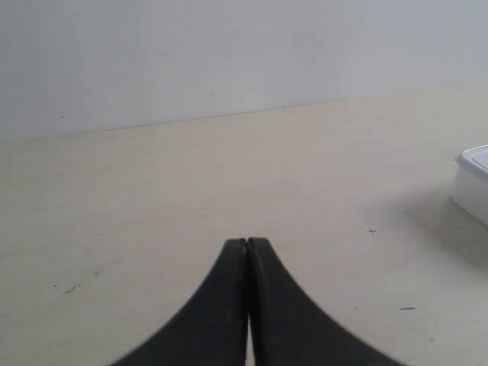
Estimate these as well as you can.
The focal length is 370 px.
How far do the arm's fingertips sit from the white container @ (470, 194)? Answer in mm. 434 mm.
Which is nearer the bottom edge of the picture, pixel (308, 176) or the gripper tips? The gripper tips.
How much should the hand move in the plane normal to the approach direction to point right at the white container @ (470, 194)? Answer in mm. Right 273 mm, then down 120 mm.
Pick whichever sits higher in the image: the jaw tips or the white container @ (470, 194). The white container @ (470, 194).
